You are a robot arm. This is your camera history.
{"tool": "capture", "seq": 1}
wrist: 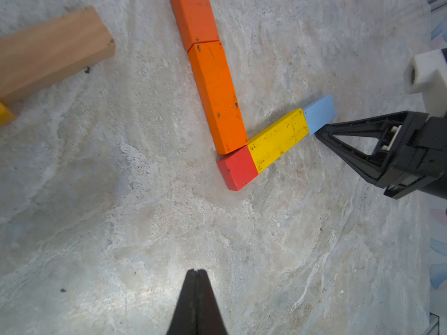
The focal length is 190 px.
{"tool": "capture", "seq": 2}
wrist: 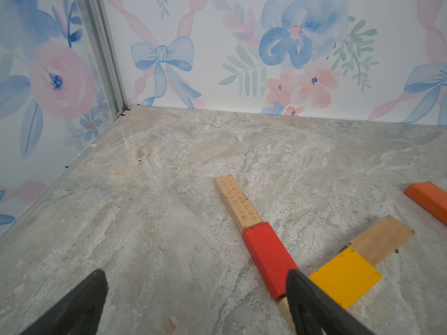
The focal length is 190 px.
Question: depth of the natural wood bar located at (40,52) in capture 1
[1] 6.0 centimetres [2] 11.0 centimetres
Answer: 2

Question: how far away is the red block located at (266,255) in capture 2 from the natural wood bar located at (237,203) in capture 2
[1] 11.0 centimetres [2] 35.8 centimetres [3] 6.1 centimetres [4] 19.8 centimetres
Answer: 3

